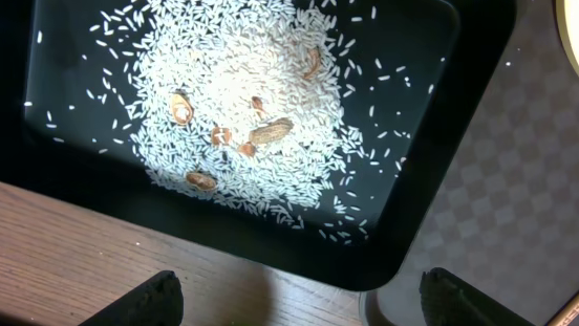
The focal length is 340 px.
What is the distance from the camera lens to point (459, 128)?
18.3 cm

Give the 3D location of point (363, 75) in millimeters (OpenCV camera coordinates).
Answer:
(45, -53, 207)

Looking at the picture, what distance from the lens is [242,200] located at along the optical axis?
234 millimetres

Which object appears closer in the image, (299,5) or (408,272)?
(299,5)

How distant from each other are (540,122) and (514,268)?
0.343 feet

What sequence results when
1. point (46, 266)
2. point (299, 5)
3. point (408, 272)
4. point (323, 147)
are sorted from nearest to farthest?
point (299, 5) → point (323, 147) → point (408, 272) → point (46, 266)

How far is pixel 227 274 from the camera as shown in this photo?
25.4cm

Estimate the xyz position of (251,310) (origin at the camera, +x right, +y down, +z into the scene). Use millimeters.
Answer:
(-29, 114, 261)

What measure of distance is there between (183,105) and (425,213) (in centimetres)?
16.0

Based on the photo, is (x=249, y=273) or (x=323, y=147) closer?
(x=323, y=147)

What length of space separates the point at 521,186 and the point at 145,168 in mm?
251

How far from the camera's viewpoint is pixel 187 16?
20.5 centimetres

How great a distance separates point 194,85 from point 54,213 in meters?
0.14

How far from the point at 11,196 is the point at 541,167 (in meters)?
0.37

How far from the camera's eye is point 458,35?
0.20m

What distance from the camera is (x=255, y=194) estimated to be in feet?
0.76

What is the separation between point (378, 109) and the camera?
0.21 meters

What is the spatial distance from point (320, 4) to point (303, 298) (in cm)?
20.2

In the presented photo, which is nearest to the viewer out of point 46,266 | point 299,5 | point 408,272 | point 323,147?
point 299,5

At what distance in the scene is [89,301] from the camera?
0.27 metres

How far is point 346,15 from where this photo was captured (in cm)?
19.9

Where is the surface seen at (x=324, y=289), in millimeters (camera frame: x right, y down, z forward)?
(26, 95, 252)
